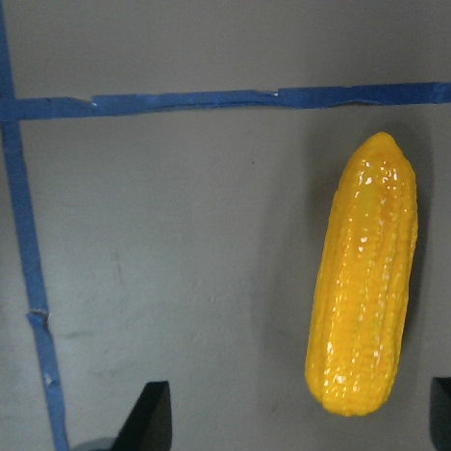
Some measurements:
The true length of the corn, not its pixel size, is 133 mm.
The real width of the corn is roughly 41 mm.
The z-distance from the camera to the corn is 196 mm.
